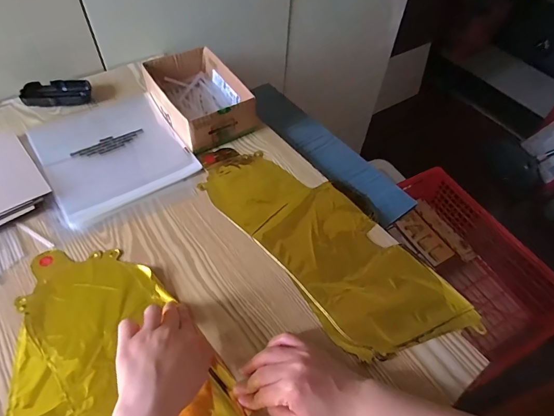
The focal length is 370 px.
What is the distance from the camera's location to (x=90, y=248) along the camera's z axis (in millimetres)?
501

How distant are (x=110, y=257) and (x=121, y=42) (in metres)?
0.643

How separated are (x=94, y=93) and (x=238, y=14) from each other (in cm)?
43.0

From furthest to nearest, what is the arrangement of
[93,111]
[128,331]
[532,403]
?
[532,403]
[93,111]
[128,331]

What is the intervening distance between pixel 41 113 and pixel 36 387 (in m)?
0.480

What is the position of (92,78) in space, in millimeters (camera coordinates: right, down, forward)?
(-366, -256, 748)

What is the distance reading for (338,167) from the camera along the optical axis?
26.26 inches

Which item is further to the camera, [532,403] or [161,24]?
[161,24]

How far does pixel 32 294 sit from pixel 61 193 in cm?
15.5

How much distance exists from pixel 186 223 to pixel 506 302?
0.864 metres

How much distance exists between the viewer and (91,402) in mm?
387

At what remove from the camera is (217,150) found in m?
0.630

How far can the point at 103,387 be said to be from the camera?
39.6 cm

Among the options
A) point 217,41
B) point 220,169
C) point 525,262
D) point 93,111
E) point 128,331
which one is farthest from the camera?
point 217,41

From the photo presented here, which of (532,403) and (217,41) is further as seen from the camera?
(217,41)

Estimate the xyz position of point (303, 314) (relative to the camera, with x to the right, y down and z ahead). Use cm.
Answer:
(3.2, 13.2, 45.6)

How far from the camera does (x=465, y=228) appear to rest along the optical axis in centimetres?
99.9

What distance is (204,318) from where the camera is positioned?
44.7cm

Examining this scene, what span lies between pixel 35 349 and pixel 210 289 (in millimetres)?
200

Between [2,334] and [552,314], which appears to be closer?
[2,334]

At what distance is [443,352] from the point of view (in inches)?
17.18

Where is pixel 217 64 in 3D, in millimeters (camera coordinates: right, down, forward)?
(-109, -260, 681)

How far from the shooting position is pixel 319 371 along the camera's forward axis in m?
0.368
